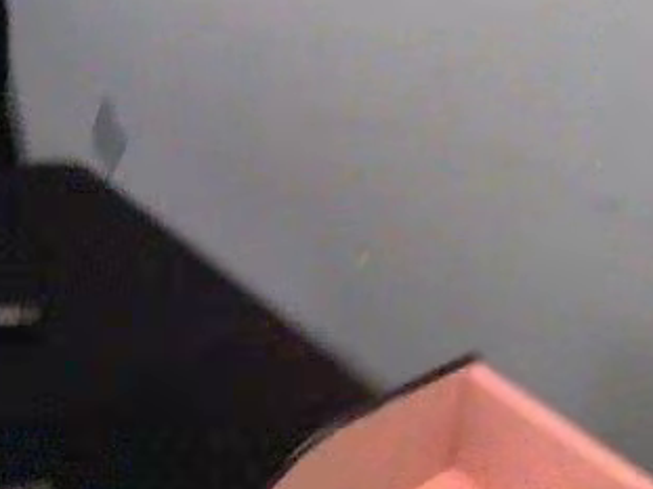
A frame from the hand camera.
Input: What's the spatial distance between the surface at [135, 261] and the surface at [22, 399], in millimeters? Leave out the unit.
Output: 171
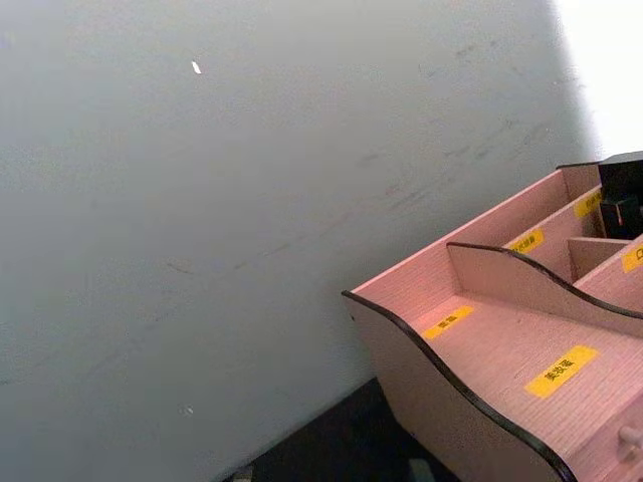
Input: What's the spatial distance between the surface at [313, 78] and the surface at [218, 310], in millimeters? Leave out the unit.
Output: 235
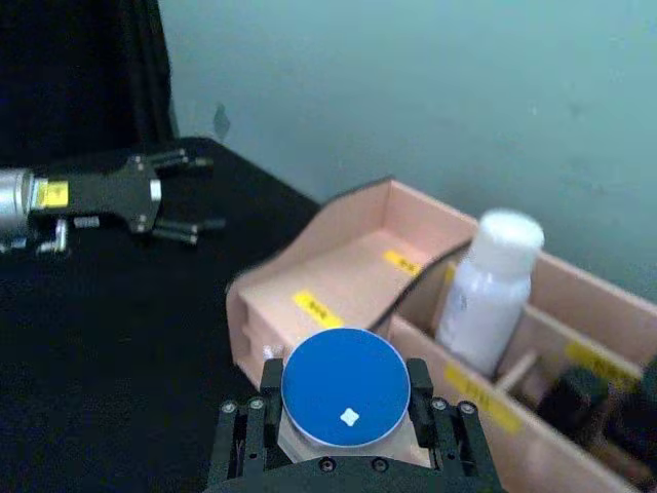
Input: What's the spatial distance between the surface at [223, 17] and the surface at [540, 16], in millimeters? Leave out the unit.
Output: 518
